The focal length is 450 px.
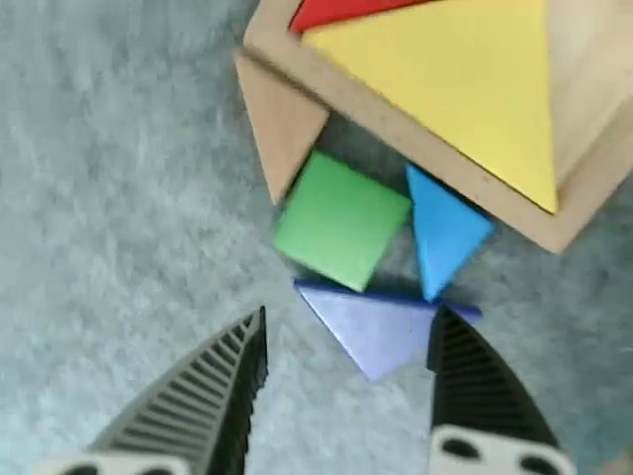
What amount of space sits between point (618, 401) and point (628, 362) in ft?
0.069

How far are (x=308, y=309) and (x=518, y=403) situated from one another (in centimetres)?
9.7

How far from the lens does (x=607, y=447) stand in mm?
203

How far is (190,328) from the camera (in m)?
0.178

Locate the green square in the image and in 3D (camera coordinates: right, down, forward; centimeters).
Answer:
(342,221), at (1.2, -0.3, 14.4)

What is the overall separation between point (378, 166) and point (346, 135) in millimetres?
15

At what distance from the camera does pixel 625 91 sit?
0.136 metres

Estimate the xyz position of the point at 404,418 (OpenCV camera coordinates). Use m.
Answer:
(0.041, 0.077, 0.188)

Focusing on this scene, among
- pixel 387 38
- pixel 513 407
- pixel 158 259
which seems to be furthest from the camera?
pixel 158 259

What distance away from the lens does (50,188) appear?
15.8 centimetres

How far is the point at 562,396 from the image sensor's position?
18.6 cm

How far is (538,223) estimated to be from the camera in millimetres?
147

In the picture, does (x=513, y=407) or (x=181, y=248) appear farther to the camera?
(x=181, y=248)

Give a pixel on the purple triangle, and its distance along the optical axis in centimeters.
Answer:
(382, 327), 15.9 centimeters

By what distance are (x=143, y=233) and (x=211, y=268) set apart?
27 millimetres

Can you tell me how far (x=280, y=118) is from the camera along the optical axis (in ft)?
0.436

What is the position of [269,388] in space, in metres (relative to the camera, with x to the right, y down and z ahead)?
(-0.015, 0.065, 0.187)

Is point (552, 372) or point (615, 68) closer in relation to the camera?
point (615, 68)

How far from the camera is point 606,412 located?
19.1 centimetres
